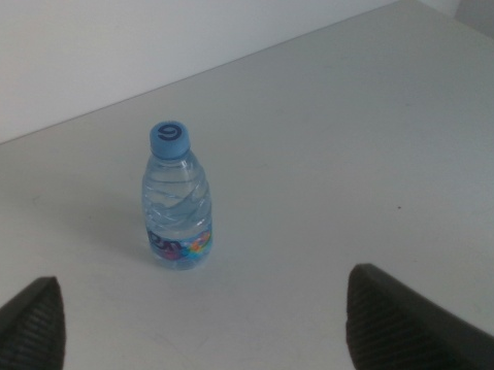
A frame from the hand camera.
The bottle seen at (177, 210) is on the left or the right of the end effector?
The answer is left.
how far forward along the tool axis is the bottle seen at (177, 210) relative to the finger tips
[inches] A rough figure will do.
11 inches ahead.
